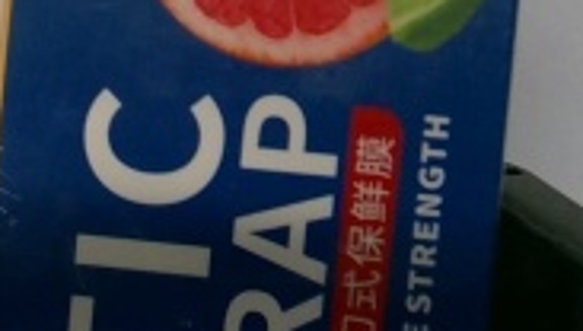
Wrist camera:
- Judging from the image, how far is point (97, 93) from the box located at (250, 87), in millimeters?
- Approx. 14 mm
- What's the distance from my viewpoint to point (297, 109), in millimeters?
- Approx. 69 mm
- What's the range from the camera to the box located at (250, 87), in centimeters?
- Approx. 6.4 cm
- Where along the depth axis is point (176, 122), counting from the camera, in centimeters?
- Approx. 5.9 cm
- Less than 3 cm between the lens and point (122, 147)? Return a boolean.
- False
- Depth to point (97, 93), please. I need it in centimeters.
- Approx. 5.8 cm
